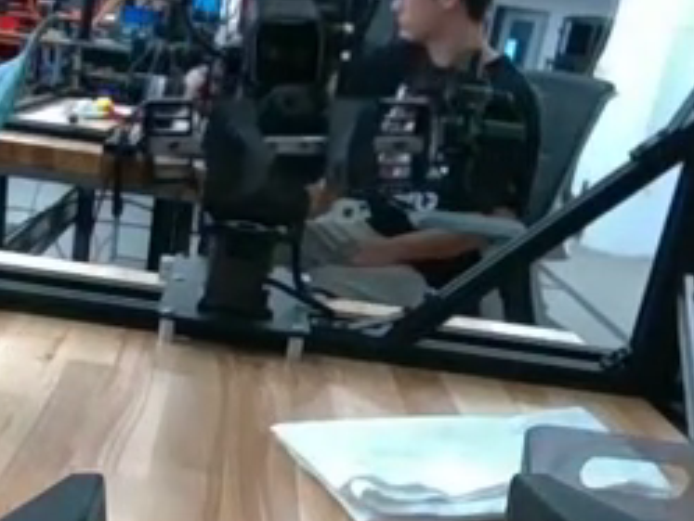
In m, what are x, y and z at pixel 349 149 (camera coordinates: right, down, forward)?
(0.000, -0.064, 0.542)

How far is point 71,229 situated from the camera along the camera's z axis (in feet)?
10.136

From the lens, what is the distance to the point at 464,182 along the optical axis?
79.20 inches

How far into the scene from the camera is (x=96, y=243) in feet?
10.173

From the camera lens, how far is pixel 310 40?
0.575m

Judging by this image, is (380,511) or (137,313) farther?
(137,313)

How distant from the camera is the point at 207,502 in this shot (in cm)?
48.6

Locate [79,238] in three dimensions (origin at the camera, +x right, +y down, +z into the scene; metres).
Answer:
(-0.928, -0.078, 3.067)

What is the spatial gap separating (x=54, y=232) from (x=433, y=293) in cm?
246.2

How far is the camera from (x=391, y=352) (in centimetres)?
78.7

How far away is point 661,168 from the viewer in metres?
0.766

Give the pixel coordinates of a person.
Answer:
[444,62]

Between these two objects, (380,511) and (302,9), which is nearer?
(380,511)

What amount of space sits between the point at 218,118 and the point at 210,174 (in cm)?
3.6

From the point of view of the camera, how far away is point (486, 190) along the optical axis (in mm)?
2017

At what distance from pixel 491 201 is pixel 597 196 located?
1266 mm

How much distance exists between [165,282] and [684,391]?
459 millimetres
